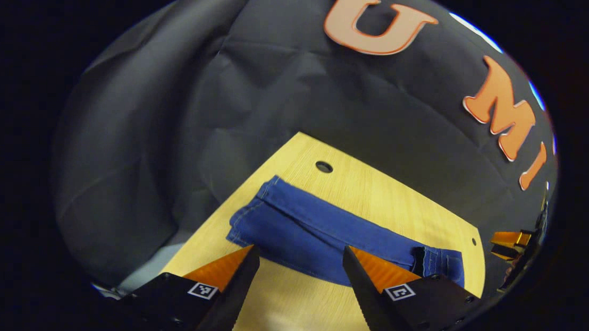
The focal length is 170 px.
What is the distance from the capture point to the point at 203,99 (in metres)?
0.460

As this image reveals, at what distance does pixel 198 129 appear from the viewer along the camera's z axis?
0.514 meters

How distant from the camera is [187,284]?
5.7 cm

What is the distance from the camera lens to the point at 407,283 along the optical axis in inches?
2.22

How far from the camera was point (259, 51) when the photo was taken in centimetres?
35.0

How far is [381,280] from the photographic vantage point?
0.236 feet

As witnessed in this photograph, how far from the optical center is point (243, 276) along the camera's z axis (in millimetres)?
93

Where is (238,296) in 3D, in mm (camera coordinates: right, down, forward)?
(-38, 95, 74)

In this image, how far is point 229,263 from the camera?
0.322ft

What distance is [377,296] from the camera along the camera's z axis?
57mm
